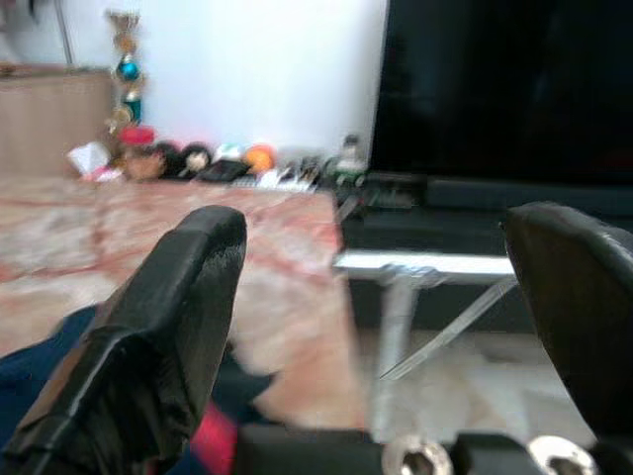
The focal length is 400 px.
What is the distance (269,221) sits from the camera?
57.4cm

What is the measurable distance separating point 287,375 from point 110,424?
0.800 ft

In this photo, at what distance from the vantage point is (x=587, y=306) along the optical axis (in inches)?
2.87

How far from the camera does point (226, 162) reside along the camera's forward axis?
113.3 centimetres

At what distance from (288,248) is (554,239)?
1.372 ft

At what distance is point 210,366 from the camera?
0.077m

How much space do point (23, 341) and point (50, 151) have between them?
2.861 feet

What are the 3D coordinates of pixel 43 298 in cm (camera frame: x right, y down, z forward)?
(-25.2, 6.2, 36.3)

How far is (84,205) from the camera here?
58.6 cm

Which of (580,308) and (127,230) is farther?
(127,230)

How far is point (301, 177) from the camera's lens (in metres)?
1.279

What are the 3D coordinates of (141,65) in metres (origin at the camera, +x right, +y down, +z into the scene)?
(-0.563, -0.531, 1.272)

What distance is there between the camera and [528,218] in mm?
93

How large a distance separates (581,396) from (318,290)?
336 mm

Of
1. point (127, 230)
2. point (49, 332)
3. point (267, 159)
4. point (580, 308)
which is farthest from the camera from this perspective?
point (267, 159)

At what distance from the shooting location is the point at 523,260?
9.4 centimetres

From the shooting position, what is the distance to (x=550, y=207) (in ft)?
0.307

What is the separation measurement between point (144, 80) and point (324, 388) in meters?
1.305

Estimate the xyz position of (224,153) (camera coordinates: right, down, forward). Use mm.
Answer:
(-302, -251, 1290)

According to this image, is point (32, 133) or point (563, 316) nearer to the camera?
point (563, 316)

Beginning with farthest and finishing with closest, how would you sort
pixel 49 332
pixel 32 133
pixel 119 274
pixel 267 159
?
pixel 267 159, pixel 32 133, pixel 119 274, pixel 49 332

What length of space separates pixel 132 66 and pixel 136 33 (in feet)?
0.334
